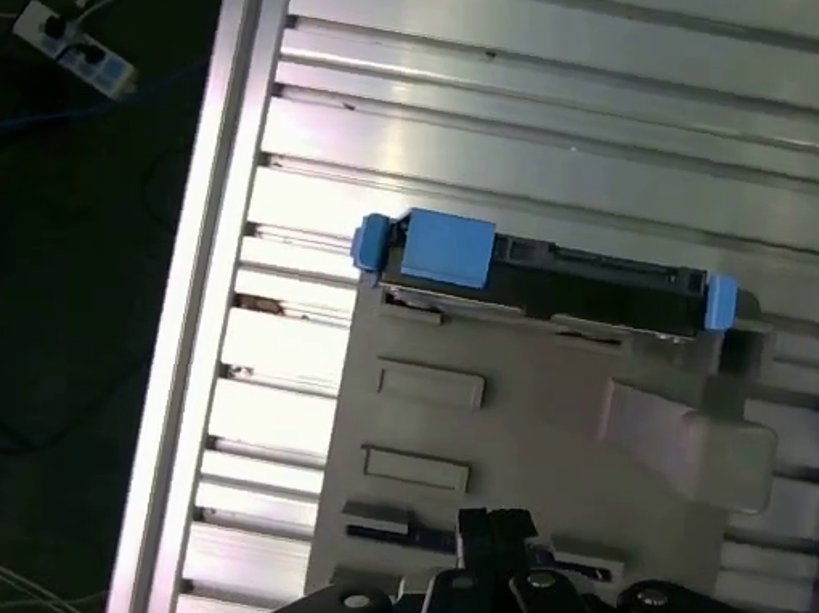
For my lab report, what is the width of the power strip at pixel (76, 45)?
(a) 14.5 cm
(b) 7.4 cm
b
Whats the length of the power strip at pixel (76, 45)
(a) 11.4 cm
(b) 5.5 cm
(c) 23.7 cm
c
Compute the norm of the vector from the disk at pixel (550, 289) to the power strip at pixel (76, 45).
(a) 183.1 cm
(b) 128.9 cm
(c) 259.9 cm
b
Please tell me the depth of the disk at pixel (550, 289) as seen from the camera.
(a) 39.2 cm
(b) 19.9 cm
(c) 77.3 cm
b
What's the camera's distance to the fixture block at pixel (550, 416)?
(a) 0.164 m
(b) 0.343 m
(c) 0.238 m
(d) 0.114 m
b
